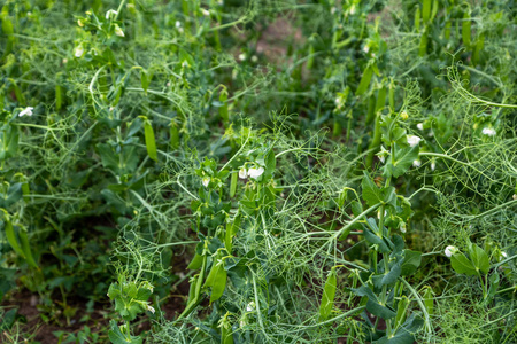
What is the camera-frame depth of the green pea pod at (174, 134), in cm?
242.6
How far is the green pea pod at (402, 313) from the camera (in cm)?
174.2
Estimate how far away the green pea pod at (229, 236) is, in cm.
177.1
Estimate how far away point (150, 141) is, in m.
2.314
